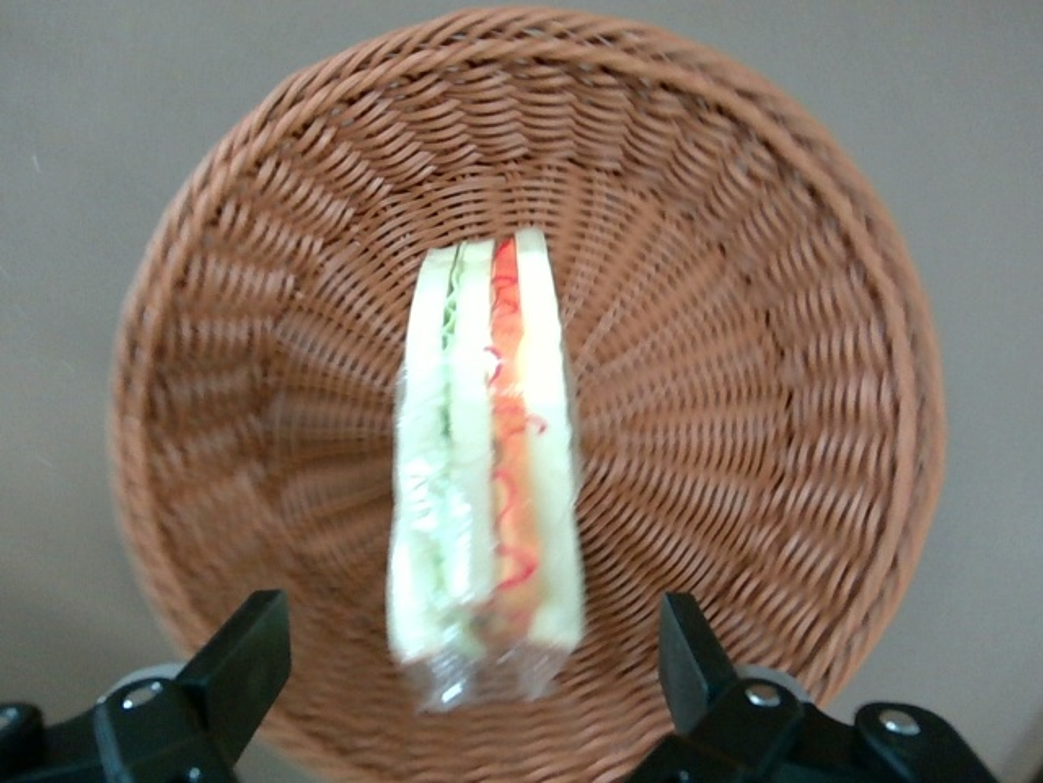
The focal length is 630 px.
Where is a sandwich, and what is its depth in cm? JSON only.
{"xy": [488, 473], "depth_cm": 17.0}
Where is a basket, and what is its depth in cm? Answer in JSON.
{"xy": [750, 361], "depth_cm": 26.1}
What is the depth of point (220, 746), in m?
0.114
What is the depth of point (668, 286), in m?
0.255
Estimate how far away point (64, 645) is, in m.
0.280
